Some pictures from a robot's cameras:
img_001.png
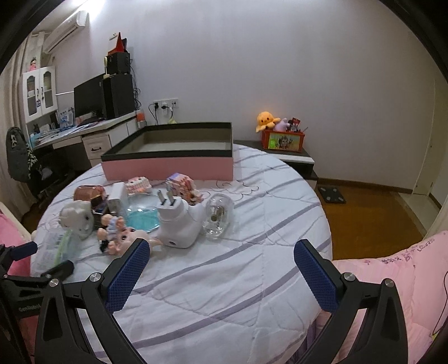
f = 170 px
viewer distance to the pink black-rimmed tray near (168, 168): 29.3 cm.
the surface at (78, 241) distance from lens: 17.3 cm.
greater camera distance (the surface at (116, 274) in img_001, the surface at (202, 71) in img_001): The surface at (202, 71) in img_001.
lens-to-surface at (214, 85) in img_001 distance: 117.8 cm.
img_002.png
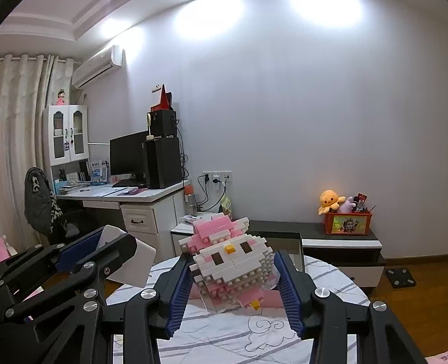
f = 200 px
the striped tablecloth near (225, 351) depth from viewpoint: 22.9 cm.
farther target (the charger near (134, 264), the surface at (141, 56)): The surface at (141, 56).
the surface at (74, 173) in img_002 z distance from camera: 197.9 cm.
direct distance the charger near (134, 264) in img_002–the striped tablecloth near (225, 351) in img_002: 22.5 cm.
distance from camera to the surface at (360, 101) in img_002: 113.3 cm.
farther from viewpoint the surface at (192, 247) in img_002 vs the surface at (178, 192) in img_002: The surface at (178, 192) in img_002.
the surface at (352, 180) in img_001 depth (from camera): 148.9 cm.
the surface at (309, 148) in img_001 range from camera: 138.2 cm.
